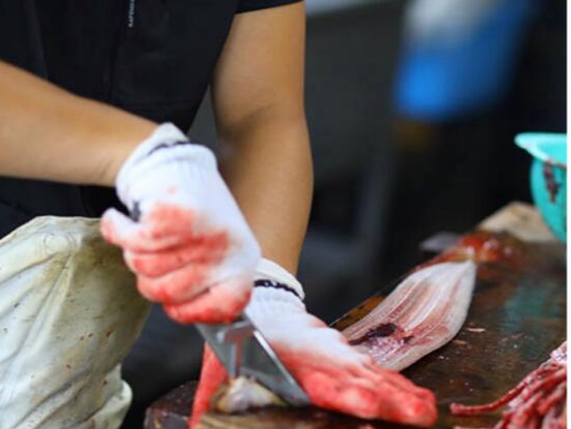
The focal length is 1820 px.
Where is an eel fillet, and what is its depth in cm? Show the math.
Position in the image: (416, 315)
Edges: (368, 353), (476, 270)
Size in the image = √((476 − 368)² + (353 − 270)²) = 136 px
Actual size ≈ 14.6 cm
Distance from the camera = focal length × actual size ÷ size in the image = 1820 × 14.6 ÷ 136 = 195.4 cm
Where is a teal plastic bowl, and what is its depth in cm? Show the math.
Position in the image: (548, 177)
Edges: (540, 133), (560, 240)
Size in the image = √((560 − 540)² + (240 − 133)²) = 109 px
Actual size ≈ 13.7 cm
Distance from the camera = focal length × actual size ÷ size in the image = 1820 × 13.7 ÷ 109 = 228.8 cm
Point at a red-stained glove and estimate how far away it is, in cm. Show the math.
Position in the image: (321, 361)
Edges: (247, 313), (435, 417)
Size in the image = √((435 − 247)² + (417 − 313)²) = 215 px
Actual size ≈ 19.5 cm
Distance from the camera = focal length × actual size ÷ size in the image = 1820 × 19.5 ÷ 215 = 165.1 cm
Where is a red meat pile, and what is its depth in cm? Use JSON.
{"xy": [528, 416], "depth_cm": 163.8}
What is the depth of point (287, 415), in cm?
162.2
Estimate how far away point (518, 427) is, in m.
1.625
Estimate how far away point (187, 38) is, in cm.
189.8
